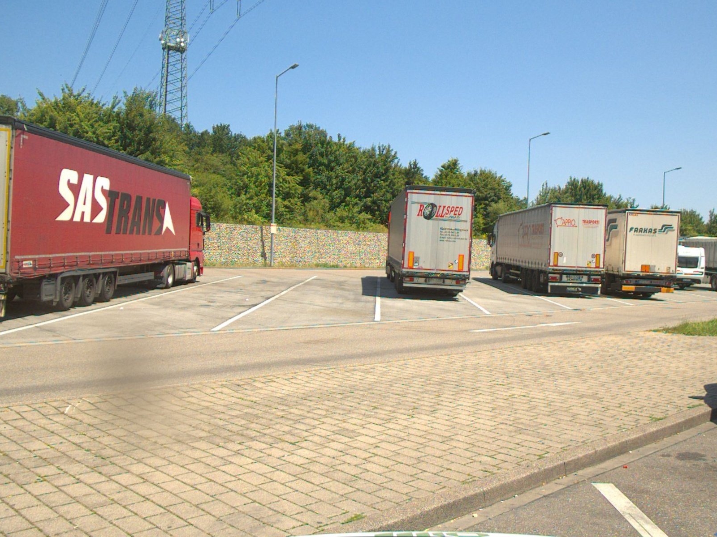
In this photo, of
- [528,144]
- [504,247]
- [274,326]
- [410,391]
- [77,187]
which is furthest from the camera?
[528,144]

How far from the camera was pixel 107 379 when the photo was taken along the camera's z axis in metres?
8.83

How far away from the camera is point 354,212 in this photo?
57.6 meters

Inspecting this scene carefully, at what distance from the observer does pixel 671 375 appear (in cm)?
919

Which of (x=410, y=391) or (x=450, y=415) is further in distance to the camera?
(x=410, y=391)

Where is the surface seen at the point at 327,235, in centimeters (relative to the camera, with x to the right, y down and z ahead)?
(-226, -226, 5261)

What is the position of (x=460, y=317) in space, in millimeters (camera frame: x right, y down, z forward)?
(2877, 1323, 20389)

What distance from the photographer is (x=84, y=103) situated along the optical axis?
44.3 m

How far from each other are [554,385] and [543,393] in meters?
0.63

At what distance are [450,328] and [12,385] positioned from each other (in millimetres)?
10166

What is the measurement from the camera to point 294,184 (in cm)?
5376

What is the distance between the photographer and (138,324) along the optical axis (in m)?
16.0

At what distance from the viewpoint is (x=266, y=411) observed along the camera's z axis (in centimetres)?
667

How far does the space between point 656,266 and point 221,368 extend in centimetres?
2757

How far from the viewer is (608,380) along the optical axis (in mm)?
8771

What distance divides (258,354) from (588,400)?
560 centimetres

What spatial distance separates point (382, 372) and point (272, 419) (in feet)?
8.94

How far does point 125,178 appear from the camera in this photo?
836 inches

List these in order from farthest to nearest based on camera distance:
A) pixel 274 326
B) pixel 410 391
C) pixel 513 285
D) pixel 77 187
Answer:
pixel 513 285 > pixel 77 187 > pixel 274 326 > pixel 410 391

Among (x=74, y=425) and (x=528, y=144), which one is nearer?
(x=74, y=425)

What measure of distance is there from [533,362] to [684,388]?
2241mm

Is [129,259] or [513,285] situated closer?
[129,259]

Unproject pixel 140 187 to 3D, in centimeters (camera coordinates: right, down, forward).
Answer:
(-667, -238, 2251)
